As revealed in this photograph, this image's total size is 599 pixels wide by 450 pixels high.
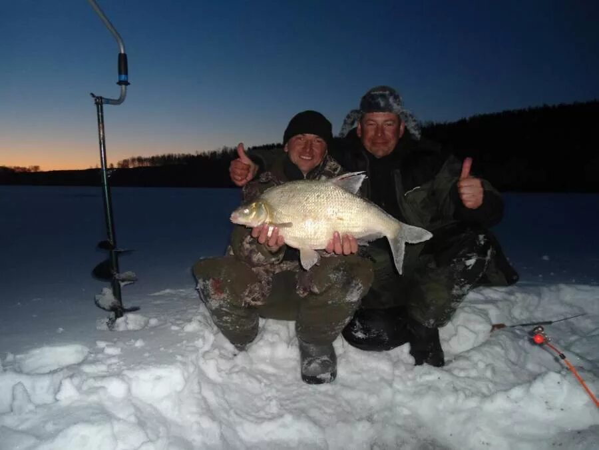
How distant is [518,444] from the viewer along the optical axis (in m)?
2.26

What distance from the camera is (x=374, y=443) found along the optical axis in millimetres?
2328

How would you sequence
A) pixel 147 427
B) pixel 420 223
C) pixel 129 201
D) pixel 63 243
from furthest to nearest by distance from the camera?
pixel 129 201 → pixel 63 243 → pixel 420 223 → pixel 147 427

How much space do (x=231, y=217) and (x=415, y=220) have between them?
1832 millimetres

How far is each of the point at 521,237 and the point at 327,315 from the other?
7.48 metres

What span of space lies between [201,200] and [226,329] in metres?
19.0

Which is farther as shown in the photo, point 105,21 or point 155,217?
point 155,217

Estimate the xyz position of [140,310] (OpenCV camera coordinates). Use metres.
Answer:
(-1.52, 0.82, 3.57)

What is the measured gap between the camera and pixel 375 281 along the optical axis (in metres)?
3.58

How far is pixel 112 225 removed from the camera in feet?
11.0

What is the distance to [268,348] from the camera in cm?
310

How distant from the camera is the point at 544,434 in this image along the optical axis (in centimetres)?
231

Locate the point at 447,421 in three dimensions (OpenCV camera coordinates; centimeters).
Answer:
(98, 130, 246)

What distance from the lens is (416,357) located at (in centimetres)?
304

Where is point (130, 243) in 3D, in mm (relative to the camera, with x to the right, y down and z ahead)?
(-3647, 401, 7996)

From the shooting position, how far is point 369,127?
12.1 ft

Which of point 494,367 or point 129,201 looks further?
point 129,201

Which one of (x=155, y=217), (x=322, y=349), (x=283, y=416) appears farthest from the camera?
(x=155, y=217)

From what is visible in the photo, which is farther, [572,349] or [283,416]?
[572,349]

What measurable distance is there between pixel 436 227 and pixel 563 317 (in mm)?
1699

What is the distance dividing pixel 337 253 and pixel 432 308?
0.96 m

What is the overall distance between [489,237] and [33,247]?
7.72 m

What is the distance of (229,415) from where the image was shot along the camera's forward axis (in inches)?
91.0
